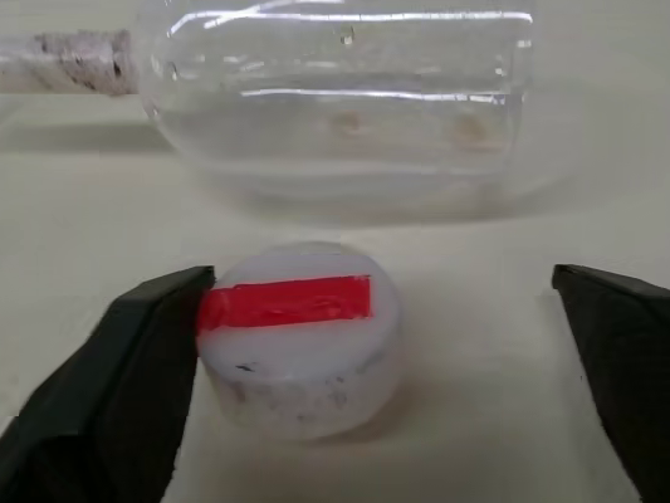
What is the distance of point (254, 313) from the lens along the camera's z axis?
0.274 feet

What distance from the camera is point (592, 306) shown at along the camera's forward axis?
86 mm

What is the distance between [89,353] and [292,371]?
0.029 m

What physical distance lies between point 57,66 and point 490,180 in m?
0.117

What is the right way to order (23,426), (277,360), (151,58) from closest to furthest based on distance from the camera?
(23,426)
(277,360)
(151,58)

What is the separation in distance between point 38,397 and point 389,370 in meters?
0.055

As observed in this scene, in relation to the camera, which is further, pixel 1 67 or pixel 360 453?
pixel 1 67

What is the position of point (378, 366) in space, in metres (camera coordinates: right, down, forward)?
(0.008, 0.020, 0.086)

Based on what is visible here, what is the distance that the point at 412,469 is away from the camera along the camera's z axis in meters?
0.087

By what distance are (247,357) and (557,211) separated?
0.295 feet

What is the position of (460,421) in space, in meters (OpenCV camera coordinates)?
(0.023, 0.031, 0.090)

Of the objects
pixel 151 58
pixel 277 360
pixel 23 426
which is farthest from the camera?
pixel 151 58

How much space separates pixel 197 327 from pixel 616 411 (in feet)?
0.227

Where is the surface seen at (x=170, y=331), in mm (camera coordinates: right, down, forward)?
(-25, 12, 76)

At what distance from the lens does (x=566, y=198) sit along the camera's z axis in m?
0.129

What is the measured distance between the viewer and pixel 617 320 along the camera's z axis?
79 millimetres

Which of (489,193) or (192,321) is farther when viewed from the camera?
(489,193)

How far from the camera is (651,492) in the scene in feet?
0.233

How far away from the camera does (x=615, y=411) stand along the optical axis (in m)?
0.078

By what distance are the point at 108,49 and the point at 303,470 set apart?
0.352ft

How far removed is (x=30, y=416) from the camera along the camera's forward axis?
0.193ft

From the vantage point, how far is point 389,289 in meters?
0.087
